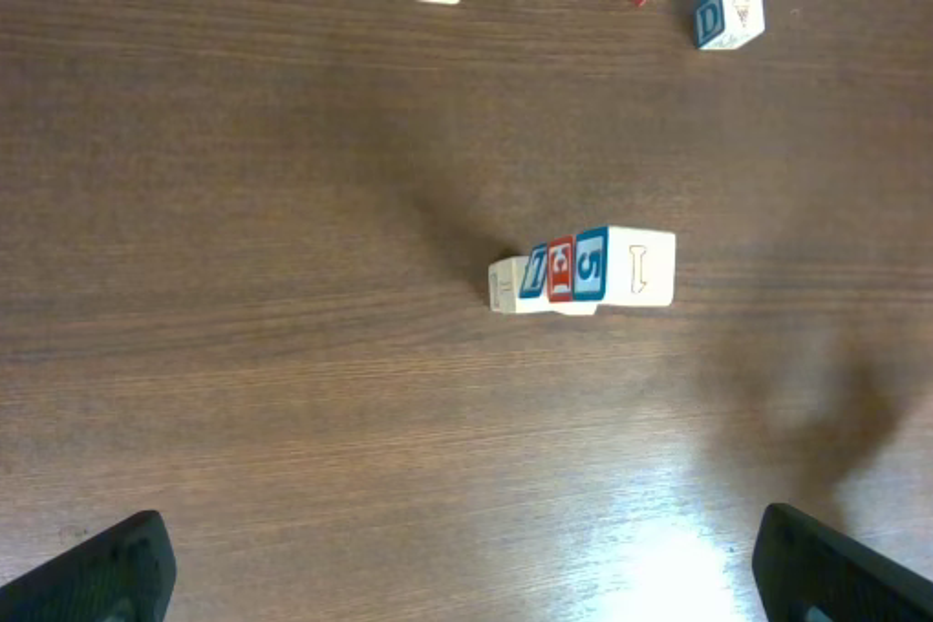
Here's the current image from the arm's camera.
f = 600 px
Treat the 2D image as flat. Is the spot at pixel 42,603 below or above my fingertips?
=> below
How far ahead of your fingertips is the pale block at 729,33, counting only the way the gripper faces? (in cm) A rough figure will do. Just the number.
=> 36
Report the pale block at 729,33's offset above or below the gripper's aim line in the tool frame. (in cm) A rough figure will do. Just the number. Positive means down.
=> -8
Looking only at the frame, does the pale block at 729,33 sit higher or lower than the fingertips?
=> higher
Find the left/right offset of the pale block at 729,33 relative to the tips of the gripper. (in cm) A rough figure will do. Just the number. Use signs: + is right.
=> 17
